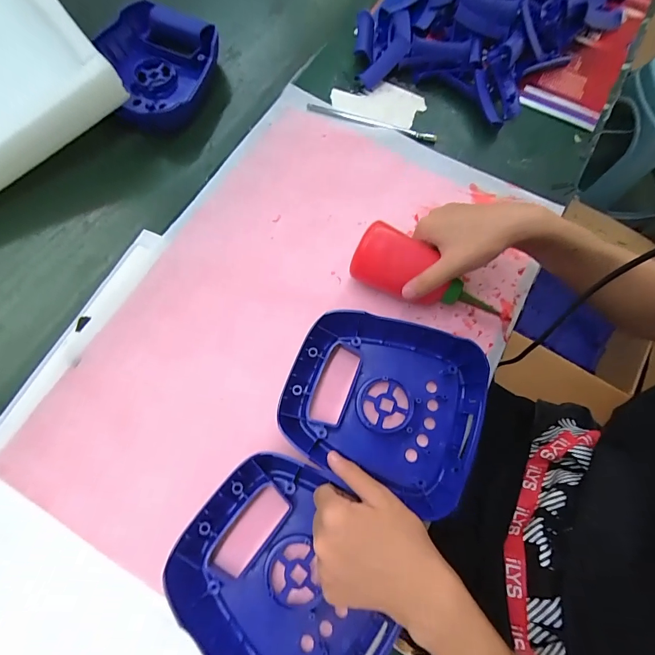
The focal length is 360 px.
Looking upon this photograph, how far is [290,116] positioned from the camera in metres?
0.475

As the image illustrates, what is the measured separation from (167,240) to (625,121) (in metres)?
1.298

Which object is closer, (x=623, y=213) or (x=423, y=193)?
(x=423, y=193)

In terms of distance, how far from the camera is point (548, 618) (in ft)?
1.176

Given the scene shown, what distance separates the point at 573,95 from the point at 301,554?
2.258 feet

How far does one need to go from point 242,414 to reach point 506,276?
1.092 ft

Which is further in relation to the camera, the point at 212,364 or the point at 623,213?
the point at 623,213

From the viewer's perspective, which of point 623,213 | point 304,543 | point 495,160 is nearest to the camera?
point 304,543

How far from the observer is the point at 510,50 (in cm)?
49.9

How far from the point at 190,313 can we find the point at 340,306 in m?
0.168

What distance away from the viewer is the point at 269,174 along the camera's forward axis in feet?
1.481

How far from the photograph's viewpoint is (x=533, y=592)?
1.214 feet

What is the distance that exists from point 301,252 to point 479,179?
0.819 ft

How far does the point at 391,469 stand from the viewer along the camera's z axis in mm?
348

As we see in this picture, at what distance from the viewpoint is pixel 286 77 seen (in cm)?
88.0

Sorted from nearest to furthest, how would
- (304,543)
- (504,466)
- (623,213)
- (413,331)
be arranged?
(304,543), (413,331), (504,466), (623,213)

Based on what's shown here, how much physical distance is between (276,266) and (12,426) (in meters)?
0.299

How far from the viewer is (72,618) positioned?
1.137ft

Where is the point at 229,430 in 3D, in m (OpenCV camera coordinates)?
(-0.101, 0.105, 0.373)

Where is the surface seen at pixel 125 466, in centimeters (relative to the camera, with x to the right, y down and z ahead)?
(-19.0, 13.1, 34.2)

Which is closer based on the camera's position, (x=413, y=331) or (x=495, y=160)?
(x=413, y=331)

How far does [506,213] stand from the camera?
0.338m

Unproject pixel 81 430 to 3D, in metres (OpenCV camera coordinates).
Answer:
(-0.233, 0.098, 0.344)
